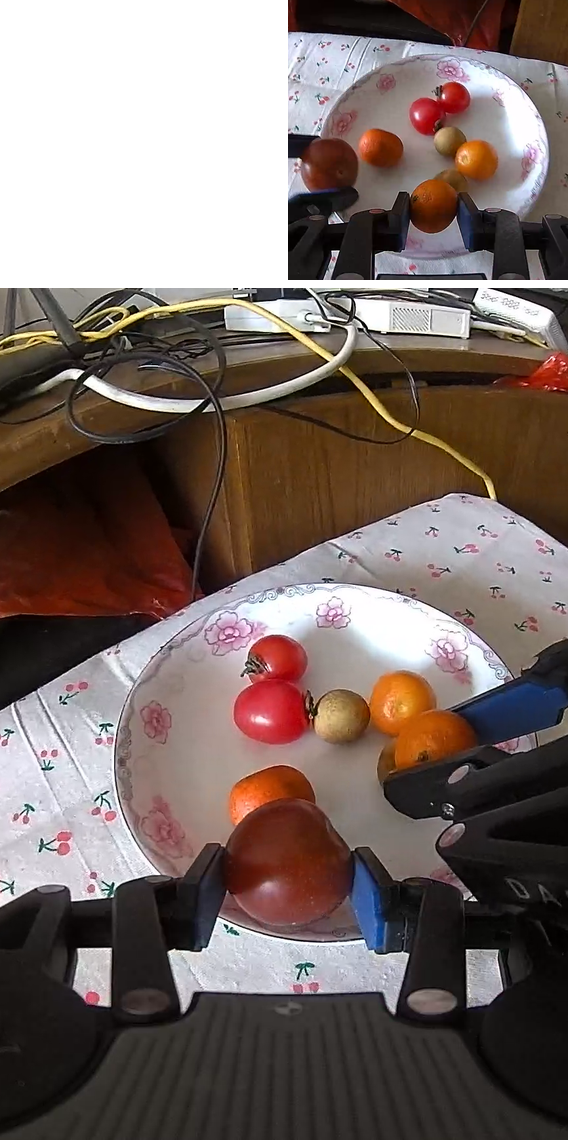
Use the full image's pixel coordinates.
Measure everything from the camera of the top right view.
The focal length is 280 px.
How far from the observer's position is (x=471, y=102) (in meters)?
0.253

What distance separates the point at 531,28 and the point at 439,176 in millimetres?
194

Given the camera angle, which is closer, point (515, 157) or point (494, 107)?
point (515, 157)

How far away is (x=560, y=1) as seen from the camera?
229 mm

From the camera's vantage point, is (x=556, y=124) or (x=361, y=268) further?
(x=556, y=124)

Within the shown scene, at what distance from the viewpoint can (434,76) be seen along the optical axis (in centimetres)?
26.3

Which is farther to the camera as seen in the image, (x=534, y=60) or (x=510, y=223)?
(x=534, y=60)

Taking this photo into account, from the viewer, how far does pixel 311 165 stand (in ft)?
0.539

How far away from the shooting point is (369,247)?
74 mm

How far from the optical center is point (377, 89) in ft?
0.837

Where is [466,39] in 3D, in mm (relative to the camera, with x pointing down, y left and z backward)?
(-130, -50, -338)

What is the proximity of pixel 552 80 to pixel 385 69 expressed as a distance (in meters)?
0.171

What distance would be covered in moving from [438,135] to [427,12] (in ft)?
0.669

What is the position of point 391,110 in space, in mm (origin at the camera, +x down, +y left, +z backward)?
(-27, 34, -255)

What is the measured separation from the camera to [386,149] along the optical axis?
208mm

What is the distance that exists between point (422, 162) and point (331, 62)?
0.170 meters

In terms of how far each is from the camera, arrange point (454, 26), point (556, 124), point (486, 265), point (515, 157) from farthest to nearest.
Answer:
point (454, 26) > point (556, 124) > point (515, 157) > point (486, 265)

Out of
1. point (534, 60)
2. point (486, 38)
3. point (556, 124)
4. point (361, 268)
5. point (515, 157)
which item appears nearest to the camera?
point (361, 268)

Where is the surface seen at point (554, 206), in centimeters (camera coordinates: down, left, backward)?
(5.5, -10.4, -20.7)

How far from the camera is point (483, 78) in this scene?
0.818 feet

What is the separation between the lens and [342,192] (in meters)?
0.163

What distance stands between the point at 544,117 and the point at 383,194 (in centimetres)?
16.4
